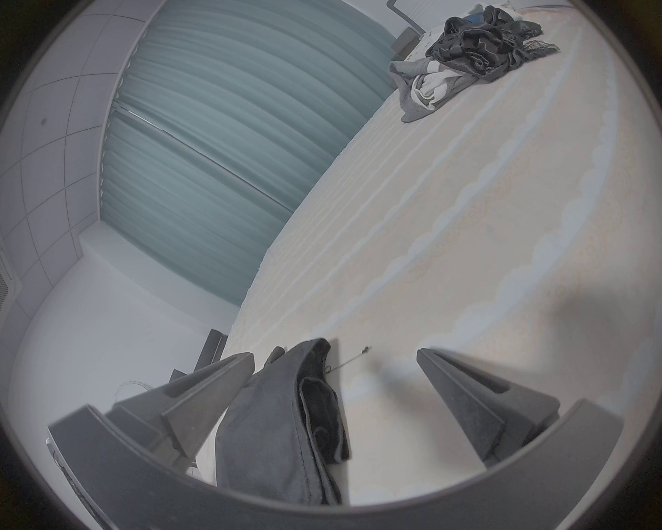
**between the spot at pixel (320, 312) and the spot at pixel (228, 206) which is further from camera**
The spot at pixel (228, 206).

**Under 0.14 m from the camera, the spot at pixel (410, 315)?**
Yes.

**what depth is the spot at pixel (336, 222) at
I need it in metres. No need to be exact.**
0.34 m.

